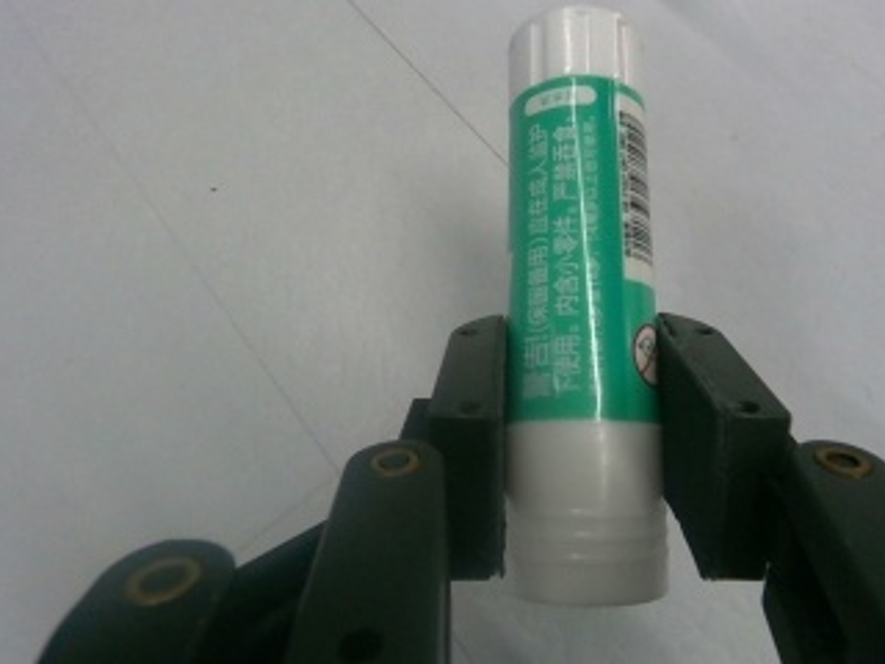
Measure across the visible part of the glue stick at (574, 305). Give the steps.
Actual span ≈ 2.1 cm
Edges: (510, 308), (654, 303)
Span in pixels = sqrt((654 - 510)^2 + (308 - 303)^2) = 144 px
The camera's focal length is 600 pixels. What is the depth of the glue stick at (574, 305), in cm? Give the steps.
Depth = focal length * actual span / span in pixels = 600 * 2.1 / 144 = 8.8 cm
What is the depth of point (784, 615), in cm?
6.9
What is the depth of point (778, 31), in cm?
19.7
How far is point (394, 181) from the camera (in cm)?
18.4
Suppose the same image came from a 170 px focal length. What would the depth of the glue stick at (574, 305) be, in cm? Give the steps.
Depth = focal length * actual span / span in pixels = 170 * 2.1 / 144 = 2.5 cm
